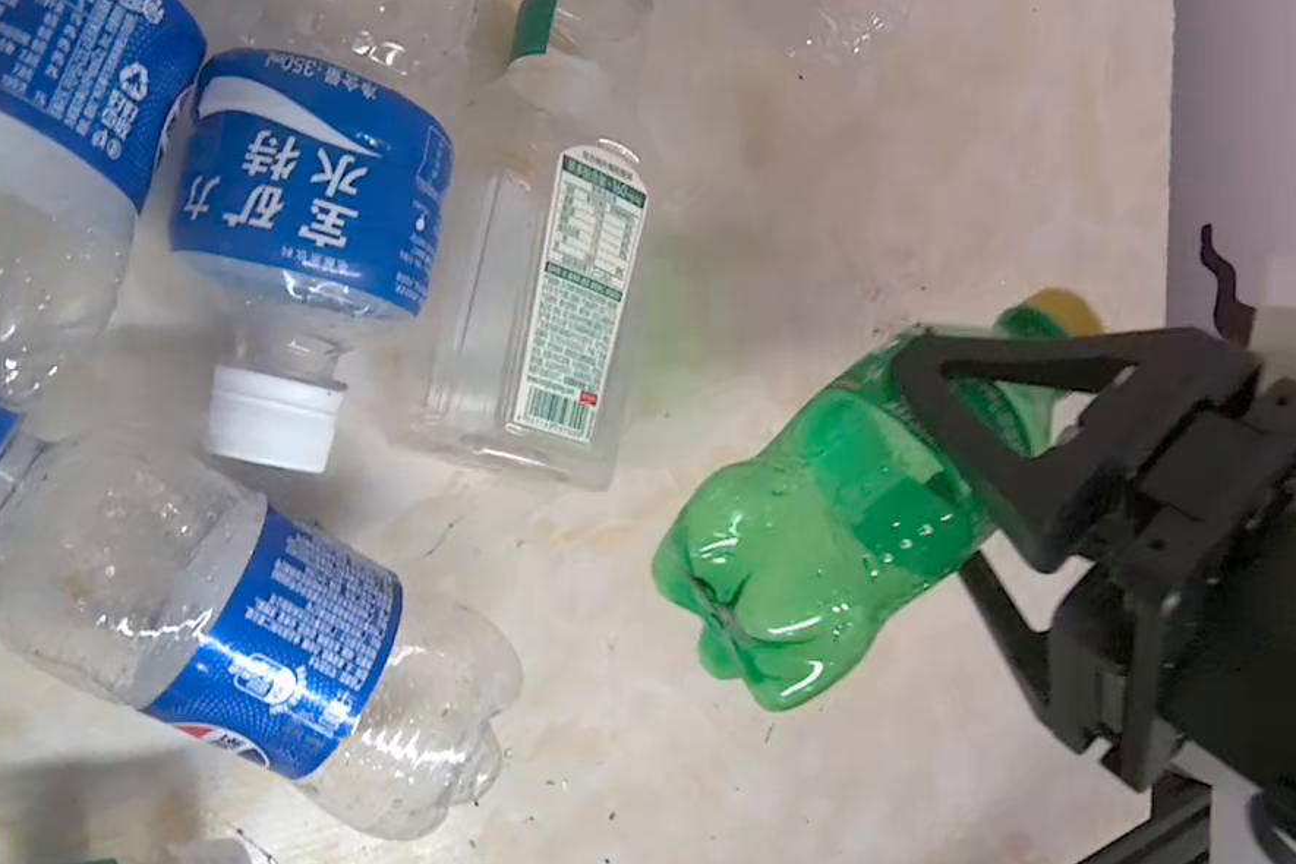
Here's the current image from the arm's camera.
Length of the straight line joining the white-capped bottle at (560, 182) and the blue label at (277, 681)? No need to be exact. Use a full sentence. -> The estimated distance from the blue label at (277, 681) to the white-capped bottle at (560, 182) is 140 millimeters.
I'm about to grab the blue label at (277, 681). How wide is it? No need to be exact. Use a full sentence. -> The blue label at (277, 681) has a width of 39 millimeters.
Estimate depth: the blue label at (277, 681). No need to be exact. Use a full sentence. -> The depth at the blue label at (277, 681) is 231 millimeters.
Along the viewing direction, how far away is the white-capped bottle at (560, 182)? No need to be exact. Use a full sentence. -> In this image, the depth of the white-capped bottle at (560, 182) is roughly 268 millimeters.
